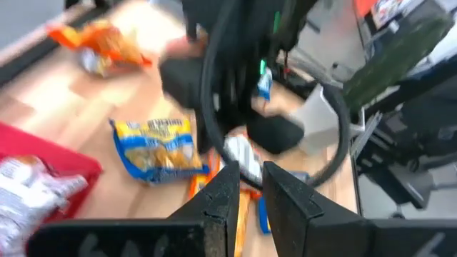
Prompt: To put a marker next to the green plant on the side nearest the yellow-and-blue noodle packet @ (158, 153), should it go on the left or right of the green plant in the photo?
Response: Left.

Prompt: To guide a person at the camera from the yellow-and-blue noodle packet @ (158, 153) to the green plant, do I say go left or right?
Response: Right.

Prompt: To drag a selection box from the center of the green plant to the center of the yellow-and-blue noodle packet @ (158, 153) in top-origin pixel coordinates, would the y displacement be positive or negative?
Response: Positive.

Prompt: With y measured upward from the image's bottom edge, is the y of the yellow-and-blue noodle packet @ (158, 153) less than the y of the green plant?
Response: Yes.

